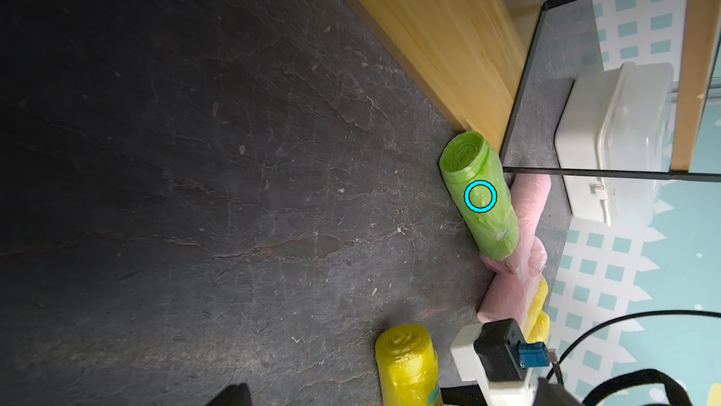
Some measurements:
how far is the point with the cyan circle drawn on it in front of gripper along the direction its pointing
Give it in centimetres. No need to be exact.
20
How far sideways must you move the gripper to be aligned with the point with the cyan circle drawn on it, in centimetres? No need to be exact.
9 right
